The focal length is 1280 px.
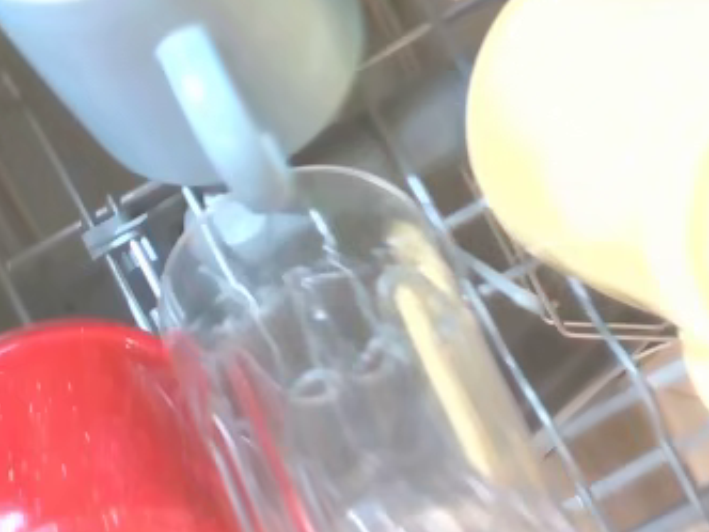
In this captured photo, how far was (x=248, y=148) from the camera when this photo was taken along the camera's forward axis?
0.993ft

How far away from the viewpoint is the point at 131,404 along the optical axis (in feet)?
1.090

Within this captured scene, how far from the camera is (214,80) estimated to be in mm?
302

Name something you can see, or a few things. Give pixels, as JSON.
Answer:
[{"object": "clear glass", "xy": [374, 445]}]

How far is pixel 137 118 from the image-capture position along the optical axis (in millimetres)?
327

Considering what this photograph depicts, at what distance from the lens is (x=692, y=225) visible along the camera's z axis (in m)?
0.287

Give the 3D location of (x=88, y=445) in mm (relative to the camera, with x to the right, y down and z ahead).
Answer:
(-67, 45, 322)

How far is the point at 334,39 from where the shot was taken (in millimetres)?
347

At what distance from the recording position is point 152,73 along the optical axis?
1.029ft

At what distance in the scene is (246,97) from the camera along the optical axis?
12.90 inches

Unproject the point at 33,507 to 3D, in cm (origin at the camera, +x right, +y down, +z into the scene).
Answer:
(-7.8, 5.8, 31.1)
